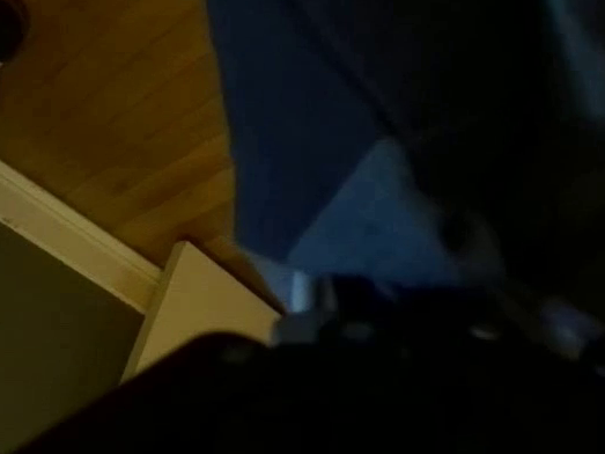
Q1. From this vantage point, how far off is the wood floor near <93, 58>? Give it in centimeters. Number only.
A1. 135.4

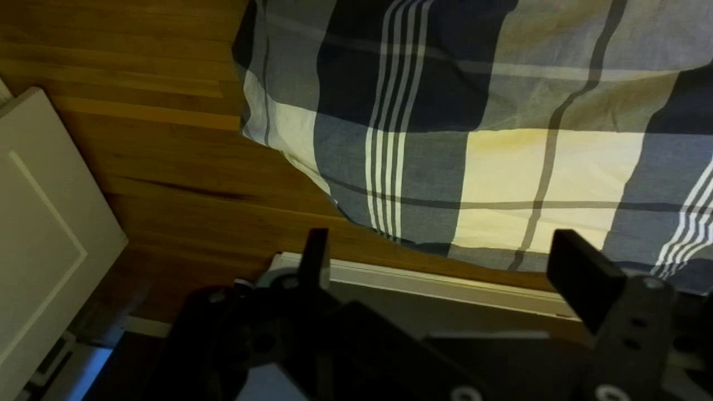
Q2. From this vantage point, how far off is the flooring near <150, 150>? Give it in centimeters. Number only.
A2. 162.0

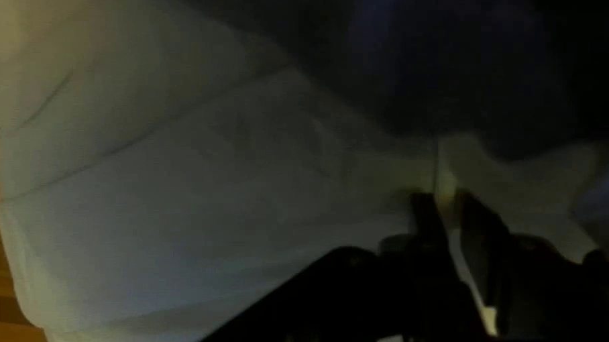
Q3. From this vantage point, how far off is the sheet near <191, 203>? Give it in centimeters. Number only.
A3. 19.3

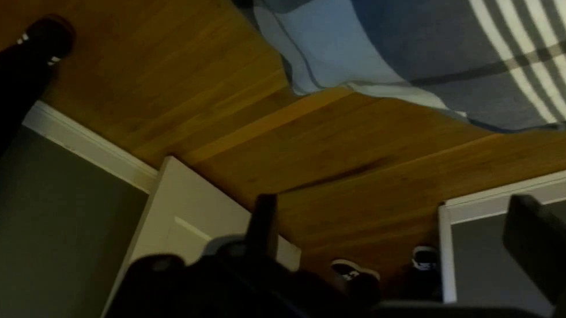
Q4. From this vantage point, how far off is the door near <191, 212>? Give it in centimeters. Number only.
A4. 172.9

